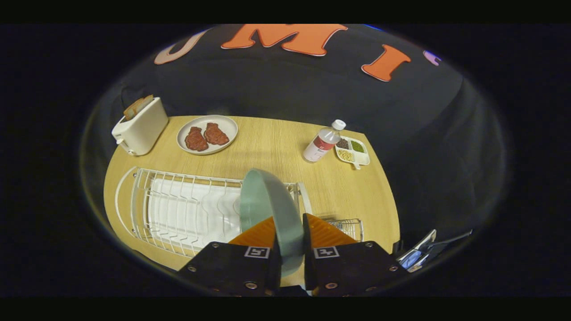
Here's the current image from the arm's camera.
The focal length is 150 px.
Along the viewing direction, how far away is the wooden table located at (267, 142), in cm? around 44.7 cm
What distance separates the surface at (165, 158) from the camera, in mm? around 320 mm
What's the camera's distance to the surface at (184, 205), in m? around 0.274 m
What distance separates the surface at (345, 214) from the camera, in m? around 0.398 m
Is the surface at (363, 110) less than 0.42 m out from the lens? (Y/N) N
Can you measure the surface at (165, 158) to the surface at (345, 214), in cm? around 57.8 cm
